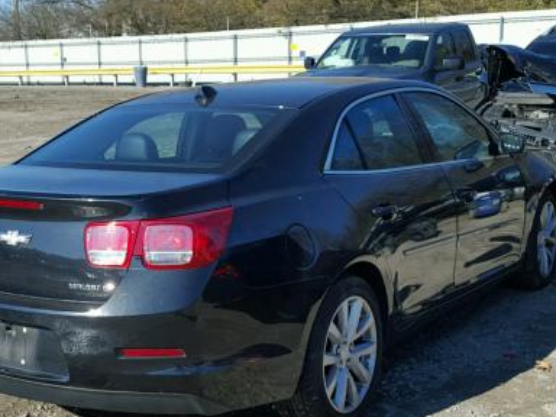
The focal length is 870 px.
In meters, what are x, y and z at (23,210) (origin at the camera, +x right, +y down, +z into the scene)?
(-1.08, 0.01, 3.62)

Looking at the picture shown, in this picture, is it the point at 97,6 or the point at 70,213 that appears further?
the point at 97,6

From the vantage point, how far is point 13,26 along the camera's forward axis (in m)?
63.4

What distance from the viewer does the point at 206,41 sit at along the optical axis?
41.4m

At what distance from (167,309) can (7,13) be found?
6664 centimetres

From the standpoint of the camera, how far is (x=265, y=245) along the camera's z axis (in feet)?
12.0

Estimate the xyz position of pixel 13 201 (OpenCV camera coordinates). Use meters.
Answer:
(-1.13, -0.03, 3.65)

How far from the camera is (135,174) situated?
12.8 feet

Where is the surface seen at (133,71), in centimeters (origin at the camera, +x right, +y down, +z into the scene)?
(-673, -640, 4046)

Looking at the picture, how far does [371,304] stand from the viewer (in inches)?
169

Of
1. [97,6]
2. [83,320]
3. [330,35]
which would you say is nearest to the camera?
[83,320]

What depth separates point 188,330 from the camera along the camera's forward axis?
3.43m

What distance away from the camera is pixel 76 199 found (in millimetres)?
3533

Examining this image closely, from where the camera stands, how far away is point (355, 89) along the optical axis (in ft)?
15.7

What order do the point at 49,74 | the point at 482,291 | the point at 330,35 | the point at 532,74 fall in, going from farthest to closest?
the point at 49,74 → the point at 330,35 → the point at 532,74 → the point at 482,291

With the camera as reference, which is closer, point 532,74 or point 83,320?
point 83,320

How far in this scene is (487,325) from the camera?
5824 mm

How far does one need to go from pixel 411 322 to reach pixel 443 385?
386 millimetres

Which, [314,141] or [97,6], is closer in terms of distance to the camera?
[314,141]

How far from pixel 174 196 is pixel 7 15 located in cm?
6647

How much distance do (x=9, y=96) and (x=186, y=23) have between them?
1774 cm

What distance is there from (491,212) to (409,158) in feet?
3.18

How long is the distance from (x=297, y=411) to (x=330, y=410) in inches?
6.7
